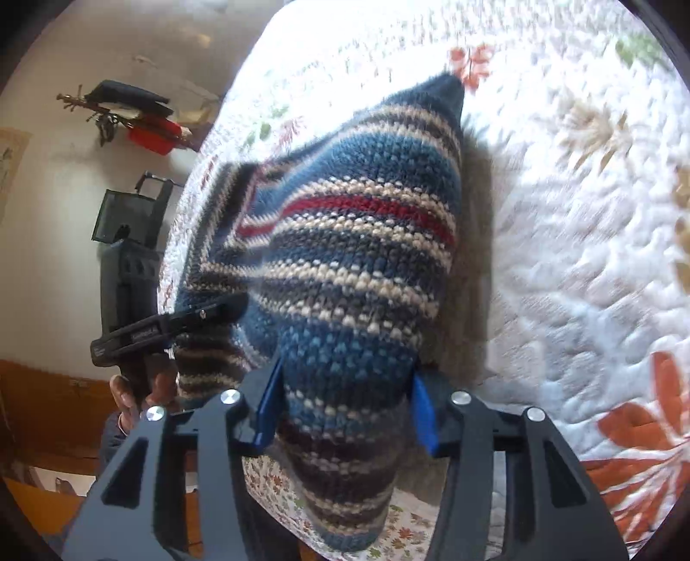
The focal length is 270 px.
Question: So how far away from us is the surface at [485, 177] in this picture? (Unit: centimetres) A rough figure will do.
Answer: 16 centimetres

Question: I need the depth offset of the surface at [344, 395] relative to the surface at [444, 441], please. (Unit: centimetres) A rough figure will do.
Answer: 3 centimetres

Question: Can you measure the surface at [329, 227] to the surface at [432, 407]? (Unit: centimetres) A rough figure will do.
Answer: 8 centimetres

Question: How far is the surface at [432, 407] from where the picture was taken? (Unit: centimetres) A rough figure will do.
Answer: 8 centimetres

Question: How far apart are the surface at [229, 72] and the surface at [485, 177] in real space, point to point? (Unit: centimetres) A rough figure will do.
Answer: 254 centimetres

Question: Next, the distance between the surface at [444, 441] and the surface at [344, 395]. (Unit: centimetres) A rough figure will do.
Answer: 4 centimetres

